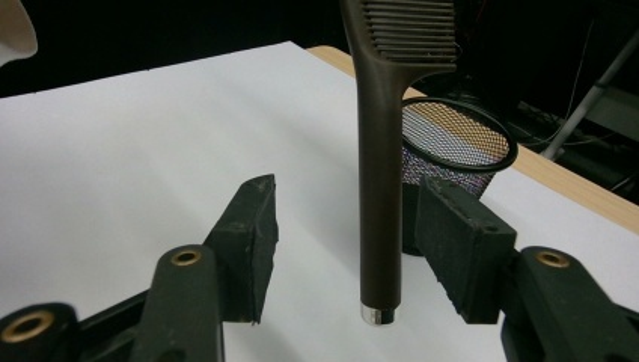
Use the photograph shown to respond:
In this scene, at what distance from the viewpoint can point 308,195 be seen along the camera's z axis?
0.305 metres

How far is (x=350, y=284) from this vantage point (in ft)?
0.794

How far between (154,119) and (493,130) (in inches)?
13.22

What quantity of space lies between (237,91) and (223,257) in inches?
15.35

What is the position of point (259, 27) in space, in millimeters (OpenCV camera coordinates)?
(-182, -472, 1011)

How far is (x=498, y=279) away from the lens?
0.235ft

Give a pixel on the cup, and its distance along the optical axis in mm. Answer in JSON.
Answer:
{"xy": [460, 142], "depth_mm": 263}

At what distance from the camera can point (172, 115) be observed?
1.222 ft

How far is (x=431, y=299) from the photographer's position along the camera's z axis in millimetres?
240

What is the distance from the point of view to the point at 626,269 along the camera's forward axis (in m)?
0.280

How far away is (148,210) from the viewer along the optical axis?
0.271 meters

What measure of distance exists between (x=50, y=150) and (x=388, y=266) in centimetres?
33.8

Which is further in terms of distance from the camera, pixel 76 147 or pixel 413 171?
pixel 76 147

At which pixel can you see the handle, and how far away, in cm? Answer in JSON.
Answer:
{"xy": [380, 204], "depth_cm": 13.5}

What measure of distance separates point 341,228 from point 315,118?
17.0 cm

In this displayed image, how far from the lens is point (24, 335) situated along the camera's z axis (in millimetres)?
50

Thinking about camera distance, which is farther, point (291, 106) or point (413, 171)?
point (291, 106)

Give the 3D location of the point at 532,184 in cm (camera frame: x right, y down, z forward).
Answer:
(23.2, 0.5, 35.3)

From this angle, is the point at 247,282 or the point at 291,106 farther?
the point at 291,106
